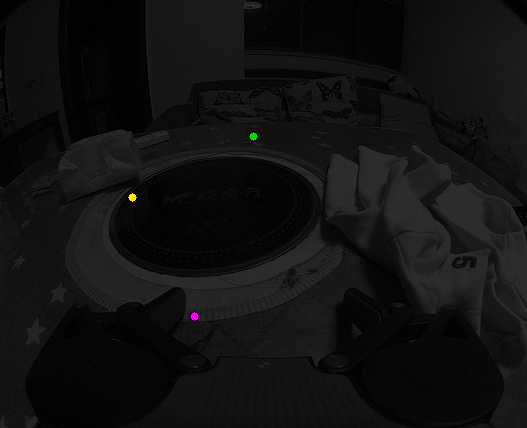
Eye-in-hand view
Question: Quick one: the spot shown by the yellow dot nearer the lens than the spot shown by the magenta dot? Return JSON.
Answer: {"value": false}

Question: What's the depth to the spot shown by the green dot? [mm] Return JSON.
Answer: {"value_mm": 442}

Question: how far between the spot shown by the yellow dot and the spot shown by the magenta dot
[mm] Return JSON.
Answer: {"value_mm": 197}

